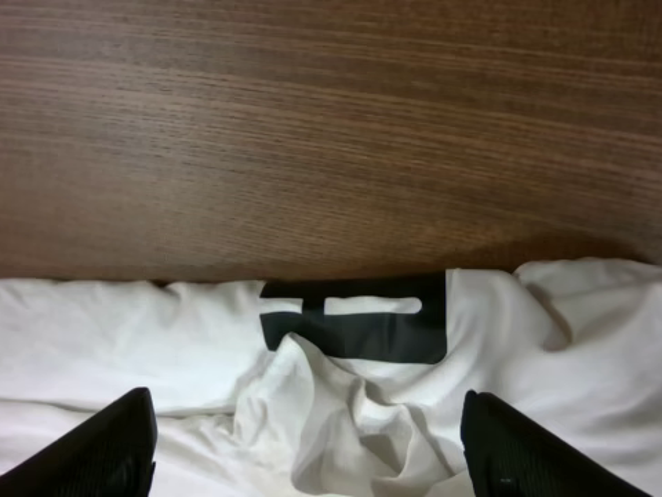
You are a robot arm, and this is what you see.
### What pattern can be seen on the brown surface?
It has a streaky wood grain running roughly from side to side.

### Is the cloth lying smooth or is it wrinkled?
Wrinkled and bunched up

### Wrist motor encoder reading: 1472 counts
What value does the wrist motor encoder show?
1472 counts

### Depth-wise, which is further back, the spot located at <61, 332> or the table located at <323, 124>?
The spot located at <61, 332>

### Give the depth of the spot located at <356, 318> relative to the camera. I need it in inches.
8.0 inches

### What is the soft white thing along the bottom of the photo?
It is a piece of white fabric with a black printed patch on it.

